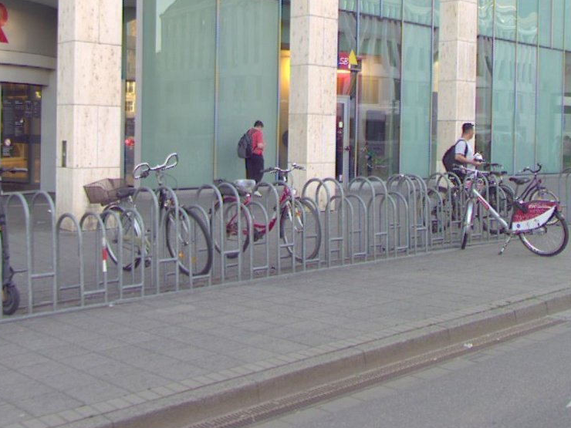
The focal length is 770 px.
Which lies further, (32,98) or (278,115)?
(278,115)

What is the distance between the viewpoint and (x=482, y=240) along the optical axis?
1118 cm

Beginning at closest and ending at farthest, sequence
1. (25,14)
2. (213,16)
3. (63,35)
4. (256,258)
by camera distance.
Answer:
1. (256,258)
2. (63,35)
3. (25,14)
4. (213,16)

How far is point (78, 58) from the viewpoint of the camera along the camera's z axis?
35.9 ft

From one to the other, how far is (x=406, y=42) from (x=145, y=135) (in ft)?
31.2

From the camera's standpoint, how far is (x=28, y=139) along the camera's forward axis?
55.1 feet

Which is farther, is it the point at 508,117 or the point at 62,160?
the point at 508,117

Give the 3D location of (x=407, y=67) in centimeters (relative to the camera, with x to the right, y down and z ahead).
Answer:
(343, -407, 2217)

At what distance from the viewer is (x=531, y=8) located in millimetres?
26938

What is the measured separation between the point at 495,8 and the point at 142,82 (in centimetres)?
1435

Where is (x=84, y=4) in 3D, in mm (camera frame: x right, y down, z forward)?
(-2978, -2975, 10881)

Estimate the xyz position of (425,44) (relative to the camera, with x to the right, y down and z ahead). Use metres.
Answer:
(4.08, -4.82, 22.78)

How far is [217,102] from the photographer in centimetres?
1717

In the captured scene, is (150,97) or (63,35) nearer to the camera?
(63,35)

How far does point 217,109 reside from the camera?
17148 millimetres

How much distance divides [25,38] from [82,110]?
19.2 ft

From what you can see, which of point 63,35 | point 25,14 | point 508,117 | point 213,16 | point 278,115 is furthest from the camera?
point 508,117

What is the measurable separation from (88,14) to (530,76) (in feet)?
65.4

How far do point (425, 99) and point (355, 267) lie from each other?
15180 mm

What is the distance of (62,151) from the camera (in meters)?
11.3

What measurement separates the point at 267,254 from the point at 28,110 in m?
9.47

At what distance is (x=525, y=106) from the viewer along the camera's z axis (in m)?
27.2

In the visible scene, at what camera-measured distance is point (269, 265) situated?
8608mm
